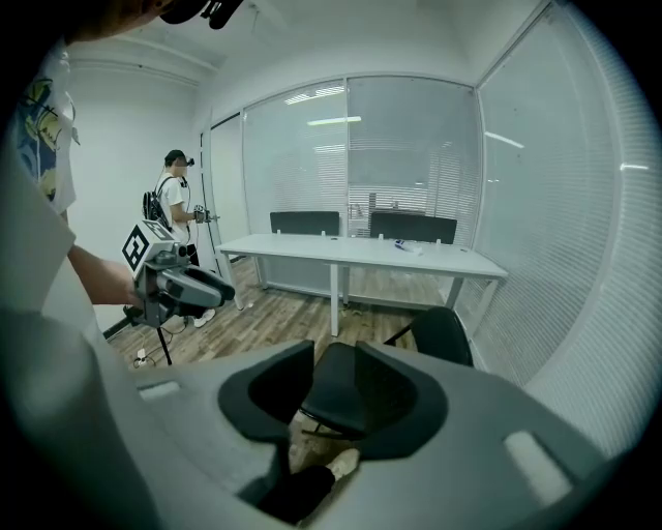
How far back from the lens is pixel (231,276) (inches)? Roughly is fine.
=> 57 inches
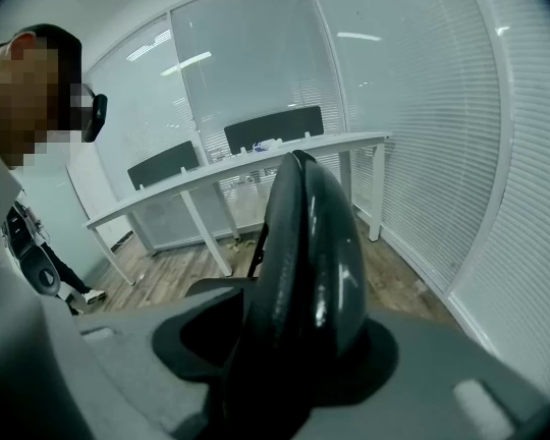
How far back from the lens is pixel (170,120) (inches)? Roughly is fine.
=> 40 inches
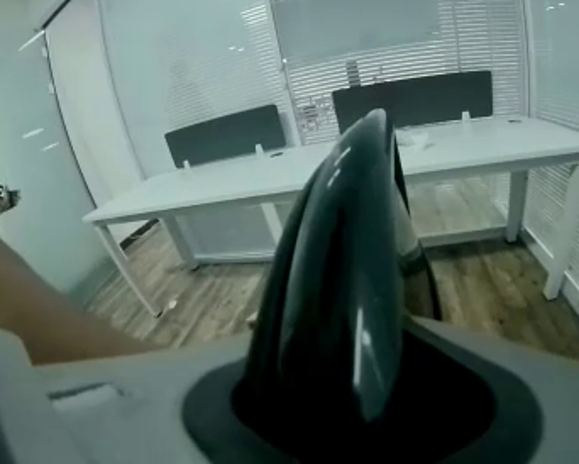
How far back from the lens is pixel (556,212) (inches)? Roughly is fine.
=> 31 inches
